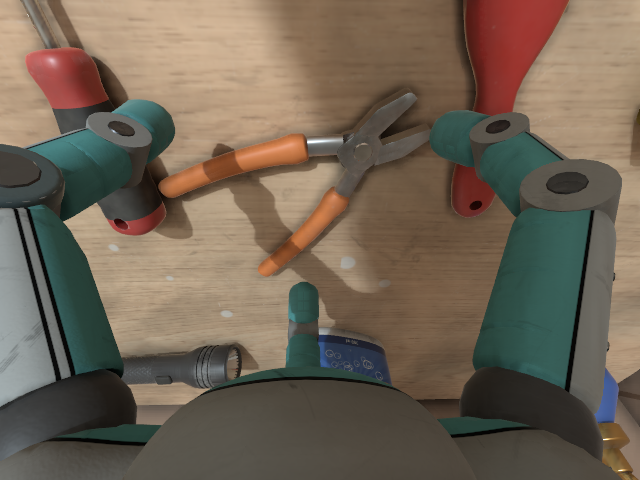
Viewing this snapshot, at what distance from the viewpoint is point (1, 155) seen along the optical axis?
73 millimetres

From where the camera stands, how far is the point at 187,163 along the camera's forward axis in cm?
19.3

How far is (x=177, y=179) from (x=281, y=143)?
72 mm

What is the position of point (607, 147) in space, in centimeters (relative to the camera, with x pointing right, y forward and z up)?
(18.9, 19.4, 6.1)

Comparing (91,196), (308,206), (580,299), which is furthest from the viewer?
(308,206)

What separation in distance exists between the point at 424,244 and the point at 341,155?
0.375 ft

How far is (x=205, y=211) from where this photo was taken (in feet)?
0.717

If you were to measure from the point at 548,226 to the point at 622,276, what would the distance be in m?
0.313

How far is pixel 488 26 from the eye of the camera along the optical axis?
0.138 metres

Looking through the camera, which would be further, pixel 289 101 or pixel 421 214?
pixel 421 214

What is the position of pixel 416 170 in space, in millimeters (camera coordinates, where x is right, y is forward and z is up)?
(66, 201, 47)

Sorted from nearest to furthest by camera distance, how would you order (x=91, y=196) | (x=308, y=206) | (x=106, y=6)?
(x=91, y=196), (x=106, y=6), (x=308, y=206)

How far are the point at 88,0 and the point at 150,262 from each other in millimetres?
177

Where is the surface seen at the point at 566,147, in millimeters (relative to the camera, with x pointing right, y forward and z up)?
(161, 194, 61)

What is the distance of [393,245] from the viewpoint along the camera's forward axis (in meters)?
0.246

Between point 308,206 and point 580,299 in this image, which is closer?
point 580,299

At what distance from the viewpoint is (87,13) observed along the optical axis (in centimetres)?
14.1

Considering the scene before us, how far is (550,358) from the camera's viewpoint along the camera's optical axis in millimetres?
56

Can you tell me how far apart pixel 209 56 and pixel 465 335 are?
1.180ft

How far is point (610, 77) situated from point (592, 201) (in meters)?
0.157

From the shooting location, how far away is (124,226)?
19.0 cm

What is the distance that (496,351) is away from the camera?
62 mm

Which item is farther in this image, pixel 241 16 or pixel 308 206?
pixel 308 206
